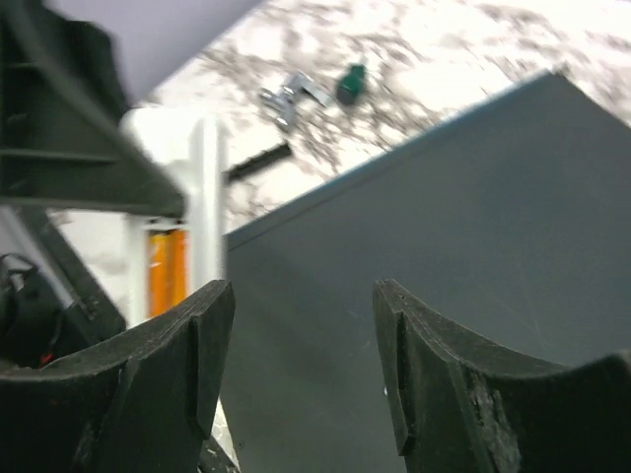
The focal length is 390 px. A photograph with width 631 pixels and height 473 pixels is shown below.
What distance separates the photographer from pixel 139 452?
7.2cm

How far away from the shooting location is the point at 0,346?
1.234 ft

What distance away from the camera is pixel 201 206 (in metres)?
0.18

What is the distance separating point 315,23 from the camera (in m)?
0.61

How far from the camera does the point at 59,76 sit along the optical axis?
169mm

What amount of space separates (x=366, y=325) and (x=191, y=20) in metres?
0.60

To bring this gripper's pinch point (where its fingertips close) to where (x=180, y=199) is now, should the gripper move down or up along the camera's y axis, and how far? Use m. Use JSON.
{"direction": "up", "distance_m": 0.038}

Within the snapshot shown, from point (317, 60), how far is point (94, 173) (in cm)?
46.7

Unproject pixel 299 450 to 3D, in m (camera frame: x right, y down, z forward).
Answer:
(-0.014, 0.159, 0.287)

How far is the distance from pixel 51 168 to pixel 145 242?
5.4 cm

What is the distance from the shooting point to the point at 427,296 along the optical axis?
0.32 metres

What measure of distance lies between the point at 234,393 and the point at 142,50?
1.859 feet

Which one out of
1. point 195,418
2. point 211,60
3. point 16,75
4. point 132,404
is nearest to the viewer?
point 132,404

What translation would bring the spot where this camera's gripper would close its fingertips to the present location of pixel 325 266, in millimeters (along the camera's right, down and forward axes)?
(13, 6, 207)

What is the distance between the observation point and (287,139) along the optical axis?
0.50 m

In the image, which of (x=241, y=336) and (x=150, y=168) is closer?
(x=150, y=168)

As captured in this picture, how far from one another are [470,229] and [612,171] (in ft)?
0.44

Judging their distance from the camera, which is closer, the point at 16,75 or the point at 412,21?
the point at 16,75

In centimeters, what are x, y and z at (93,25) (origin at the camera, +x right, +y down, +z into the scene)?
(-12.1, -11.5, 20.6)

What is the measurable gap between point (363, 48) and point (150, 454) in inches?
23.09

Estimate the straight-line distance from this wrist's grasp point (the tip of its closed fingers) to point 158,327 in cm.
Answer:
6.3

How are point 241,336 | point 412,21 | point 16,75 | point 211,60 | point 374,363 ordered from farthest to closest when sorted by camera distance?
point 211,60
point 412,21
point 241,336
point 374,363
point 16,75

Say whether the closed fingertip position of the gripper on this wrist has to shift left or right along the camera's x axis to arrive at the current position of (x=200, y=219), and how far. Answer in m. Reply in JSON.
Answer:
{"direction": "left", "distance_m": 0.050}

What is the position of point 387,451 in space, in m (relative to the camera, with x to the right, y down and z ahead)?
(0.050, 0.152, 0.274)

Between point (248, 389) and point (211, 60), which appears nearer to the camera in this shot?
point (248, 389)

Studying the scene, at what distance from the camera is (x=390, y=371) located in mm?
117

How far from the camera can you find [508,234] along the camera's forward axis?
0.33 meters
